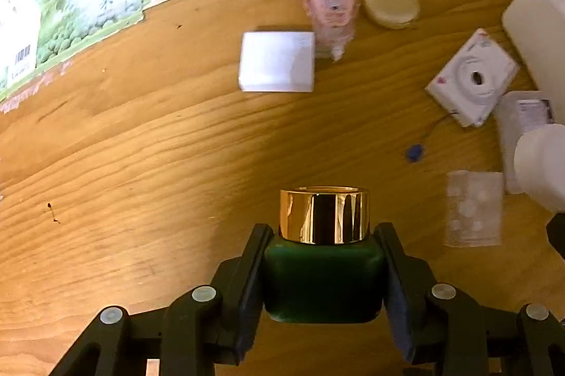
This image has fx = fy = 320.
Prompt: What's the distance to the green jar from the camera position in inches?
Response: 3.5

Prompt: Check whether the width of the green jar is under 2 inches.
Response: Yes.

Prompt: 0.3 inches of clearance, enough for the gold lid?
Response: No.

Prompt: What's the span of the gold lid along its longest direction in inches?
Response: 1.1

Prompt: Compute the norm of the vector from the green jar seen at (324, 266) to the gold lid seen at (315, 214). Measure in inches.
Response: 0.6

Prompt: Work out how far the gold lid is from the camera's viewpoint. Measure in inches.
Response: 3.7

